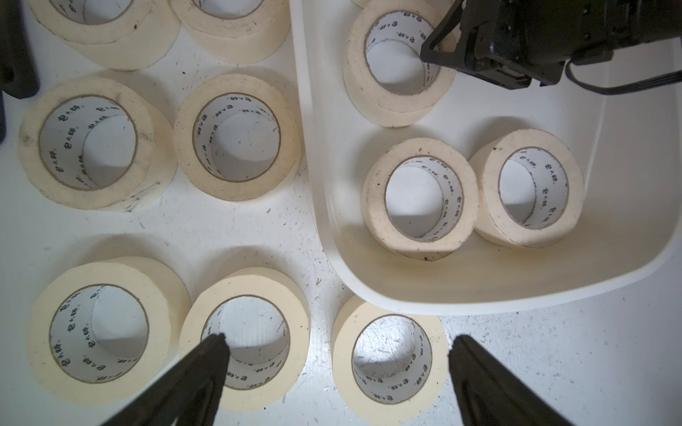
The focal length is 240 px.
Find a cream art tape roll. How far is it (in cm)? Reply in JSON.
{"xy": [93, 367], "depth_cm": 21.7}
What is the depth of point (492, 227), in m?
0.241
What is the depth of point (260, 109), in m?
0.247
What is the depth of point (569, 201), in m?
0.245
